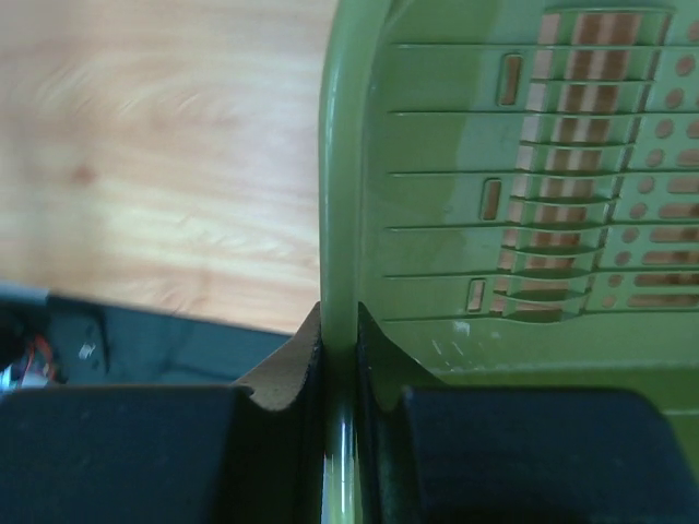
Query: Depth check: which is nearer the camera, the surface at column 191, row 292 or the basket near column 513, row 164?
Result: Closer: the basket near column 513, row 164
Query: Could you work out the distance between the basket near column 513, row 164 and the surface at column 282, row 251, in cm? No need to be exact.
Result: Straight line: 19 centimetres.
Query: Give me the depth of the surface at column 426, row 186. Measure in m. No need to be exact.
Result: It's roughly 0.20 metres from the lens.
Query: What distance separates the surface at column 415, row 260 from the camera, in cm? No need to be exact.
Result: Around 21 centimetres.
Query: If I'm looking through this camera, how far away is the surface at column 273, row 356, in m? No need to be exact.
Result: Depth: 0.10 metres.
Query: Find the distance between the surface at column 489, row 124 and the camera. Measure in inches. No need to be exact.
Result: The surface at column 489, row 124 sits about 8 inches away.
